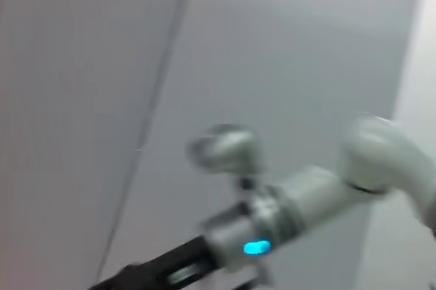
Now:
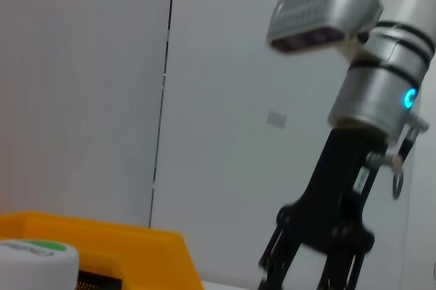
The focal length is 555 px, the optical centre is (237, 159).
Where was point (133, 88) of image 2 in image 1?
[101, 185]
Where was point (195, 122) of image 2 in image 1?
[152, 226]
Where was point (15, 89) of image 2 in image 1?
out of view
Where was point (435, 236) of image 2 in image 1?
out of view
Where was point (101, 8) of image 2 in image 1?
[89, 110]
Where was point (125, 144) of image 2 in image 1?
[80, 237]
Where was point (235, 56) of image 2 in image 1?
[203, 173]
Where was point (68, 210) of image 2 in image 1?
out of view
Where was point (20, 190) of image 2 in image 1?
out of view
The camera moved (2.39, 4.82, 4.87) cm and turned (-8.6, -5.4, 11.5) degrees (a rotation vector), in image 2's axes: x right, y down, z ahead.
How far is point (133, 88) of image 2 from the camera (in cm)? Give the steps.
In image 1: (101, 185)
Lens distortion: small
With the camera's turn undone = (101, 185) rotated by (8.6, 5.4, -11.5) degrees = (154, 123)
Shift in y = 123 - 88 = 35 px
Pixels from centre = 123 - 159 = -36 px
Depth = (focal length * move down - pixels from centre * move ahead) / shift = (555 * 4.82 - (-36) * 4.87) / 35 = (2675.1 - (-175.32)) / 35 = 2850.42 / 35 = 81.4 cm
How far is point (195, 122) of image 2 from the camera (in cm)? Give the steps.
In image 1: (152, 226)
Lens distortion: small
With the camera's turn undone = (152, 226) rotated by (8.6, 5.4, -11.5) degrees = (212, 153)
Shift in y = 153 - 122 = 31 px
Pixels from centre = 153 - 159 = -6 px
Depth = (focal length * move down - pixels from centre * move ahead) / shift = (555 * 4.82 - (-6) * 4.87) / 31 = (2675.1 - (-29.22)) / 31 = 2704.32 / 31 = 87.2 cm
